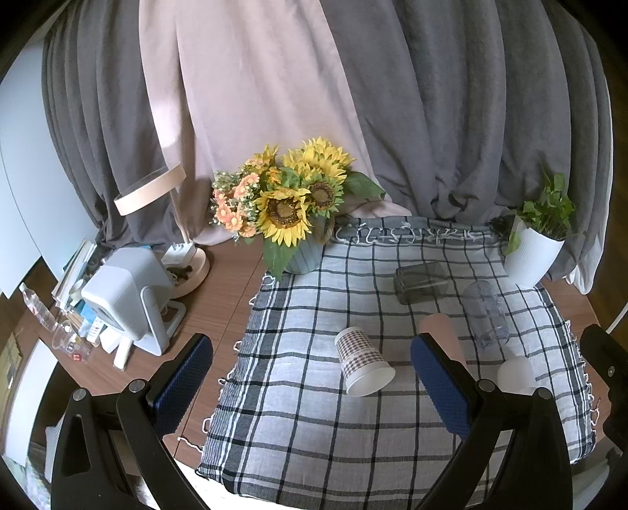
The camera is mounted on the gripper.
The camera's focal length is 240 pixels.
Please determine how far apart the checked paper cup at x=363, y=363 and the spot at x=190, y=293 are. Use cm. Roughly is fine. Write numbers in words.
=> forty-five centimetres
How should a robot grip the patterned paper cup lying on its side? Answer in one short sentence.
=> Grip it gently around its sides so that it doesn't get crushed.
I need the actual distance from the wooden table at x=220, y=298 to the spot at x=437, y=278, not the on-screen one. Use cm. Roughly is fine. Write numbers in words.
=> forty-nine centimetres
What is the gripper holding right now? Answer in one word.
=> Nothing
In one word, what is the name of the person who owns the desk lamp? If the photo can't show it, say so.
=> Unknown
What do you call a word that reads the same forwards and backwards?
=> A palindrome
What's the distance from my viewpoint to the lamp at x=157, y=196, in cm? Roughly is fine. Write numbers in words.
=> thirty-nine centimetres
